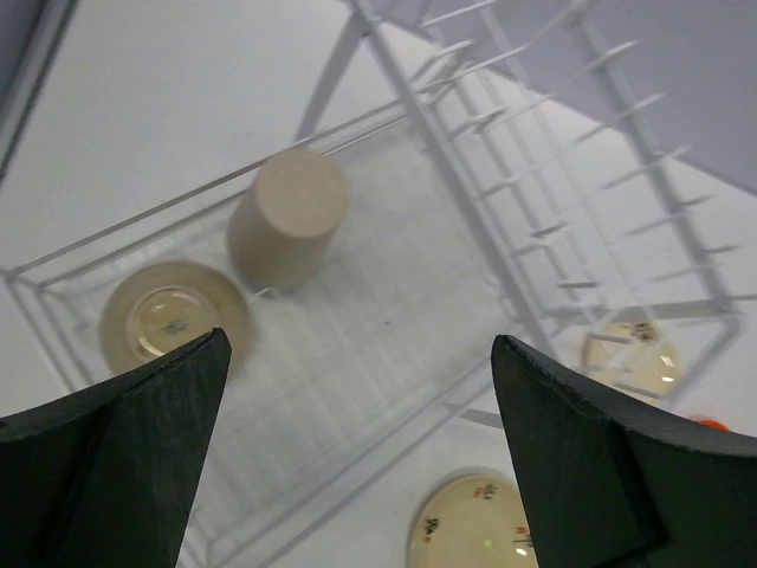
1. gripper to the dish rack near [477, 236]: go left or go right?
right
2. gripper to the tall beige cup near [285, 221]: go left or go right?
left
3. Would the gripper still be short of the dish rack near [477, 236] after advancing 17 centimetres in the direction it points?
no
4. What is the depth gap between the gripper fingertips and the tall beige cup near [285, 221], along the approach direction only? [cm]
around 13.4 centimetres
